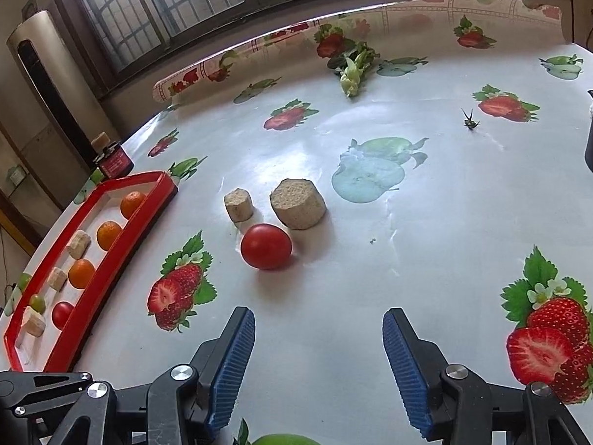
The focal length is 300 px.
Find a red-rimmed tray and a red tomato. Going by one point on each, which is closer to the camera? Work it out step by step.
Red-rimmed tray: at (157, 184), depth ≈ 29.8 cm
Red tomato: at (266, 246), depth ≈ 19.5 cm
Comparison: 19.5 < 29.8
Answer: red tomato
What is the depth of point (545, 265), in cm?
14.4
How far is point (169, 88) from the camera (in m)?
0.55
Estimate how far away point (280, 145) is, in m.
0.32
